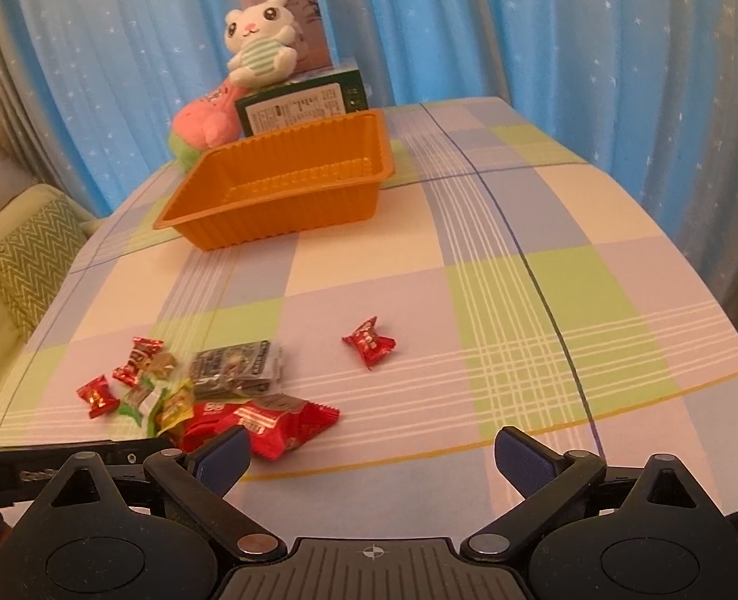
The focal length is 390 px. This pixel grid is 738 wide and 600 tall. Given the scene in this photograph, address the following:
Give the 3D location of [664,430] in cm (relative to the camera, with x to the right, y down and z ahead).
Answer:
(18.8, 7.8, 18.9)

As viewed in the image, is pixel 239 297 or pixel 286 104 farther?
pixel 286 104

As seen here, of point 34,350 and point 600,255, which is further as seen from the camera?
point 34,350

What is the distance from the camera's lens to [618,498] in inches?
2.74

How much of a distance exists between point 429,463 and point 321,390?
0.10 metres

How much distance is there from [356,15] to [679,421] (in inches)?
33.90

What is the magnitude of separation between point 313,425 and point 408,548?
0.641ft

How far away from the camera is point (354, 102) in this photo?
22.44 inches

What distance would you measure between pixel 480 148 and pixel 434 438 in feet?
1.45

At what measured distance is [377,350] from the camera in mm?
274

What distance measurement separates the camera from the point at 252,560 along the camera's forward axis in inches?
1.99

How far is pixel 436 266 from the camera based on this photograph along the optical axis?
1.146 ft

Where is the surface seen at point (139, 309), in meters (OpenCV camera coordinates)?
(-0.262, 0.006, 0.397)

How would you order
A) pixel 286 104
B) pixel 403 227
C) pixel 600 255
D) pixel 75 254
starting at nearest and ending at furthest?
pixel 600 255
pixel 403 227
pixel 286 104
pixel 75 254

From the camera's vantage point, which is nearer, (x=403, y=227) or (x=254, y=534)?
(x=254, y=534)

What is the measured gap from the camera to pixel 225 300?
0.37 meters

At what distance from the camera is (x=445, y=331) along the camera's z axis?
290 millimetres

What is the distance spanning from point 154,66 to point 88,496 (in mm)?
1213

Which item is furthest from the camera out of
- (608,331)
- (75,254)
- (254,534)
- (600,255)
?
(75,254)

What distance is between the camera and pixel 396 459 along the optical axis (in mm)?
221

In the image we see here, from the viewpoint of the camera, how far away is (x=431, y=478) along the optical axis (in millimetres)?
208

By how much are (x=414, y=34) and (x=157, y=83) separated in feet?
2.41

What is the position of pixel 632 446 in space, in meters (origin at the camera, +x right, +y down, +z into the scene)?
(0.161, 0.085, 0.189)
